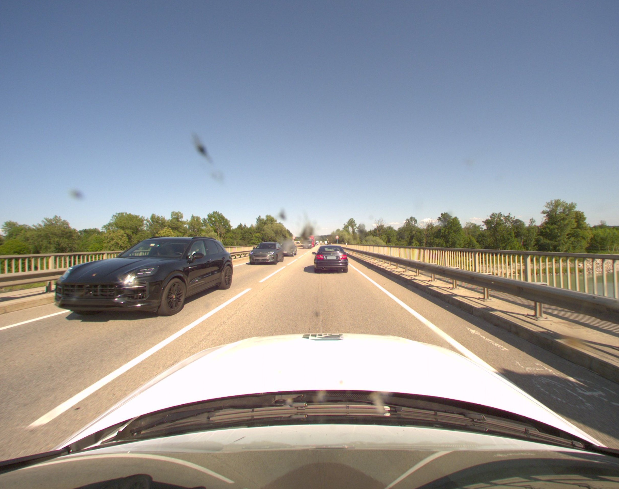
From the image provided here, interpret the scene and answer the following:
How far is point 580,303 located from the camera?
313 centimetres

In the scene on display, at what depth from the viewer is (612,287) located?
388 centimetres

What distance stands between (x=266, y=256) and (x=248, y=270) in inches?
106

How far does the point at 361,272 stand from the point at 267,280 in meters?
4.93

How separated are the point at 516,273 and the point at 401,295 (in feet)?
9.29

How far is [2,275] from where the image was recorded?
5.79 meters

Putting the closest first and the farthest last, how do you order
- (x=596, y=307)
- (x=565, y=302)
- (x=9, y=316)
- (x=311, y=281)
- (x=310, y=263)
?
(x=596, y=307)
(x=565, y=302)
(x=9, y=316)
(x=311, y=281)
(x=310, y=263)

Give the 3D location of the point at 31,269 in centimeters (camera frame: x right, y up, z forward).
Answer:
(-817, -73, 761)

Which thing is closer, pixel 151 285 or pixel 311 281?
pixel 151 285

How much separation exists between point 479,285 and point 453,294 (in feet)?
3.77

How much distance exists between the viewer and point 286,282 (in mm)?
9653

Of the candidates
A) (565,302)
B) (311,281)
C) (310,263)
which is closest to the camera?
(565,302)

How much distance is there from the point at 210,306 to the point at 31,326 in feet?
10.00

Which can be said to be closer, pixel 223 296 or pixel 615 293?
pixel 615 293

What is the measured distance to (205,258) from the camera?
653 cm

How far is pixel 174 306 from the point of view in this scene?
538 cm

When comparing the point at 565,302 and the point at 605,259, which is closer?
the point at 565,302

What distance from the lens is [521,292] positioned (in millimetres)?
4101

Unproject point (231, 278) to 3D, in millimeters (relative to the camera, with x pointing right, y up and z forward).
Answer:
(-2675, -1172, 8679)

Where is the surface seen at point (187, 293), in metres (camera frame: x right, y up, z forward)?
(-2.82, -1.13, 5.87)

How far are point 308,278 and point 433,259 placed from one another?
548cm

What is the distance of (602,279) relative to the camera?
4030 mm

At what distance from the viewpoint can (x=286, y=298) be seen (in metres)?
6.90
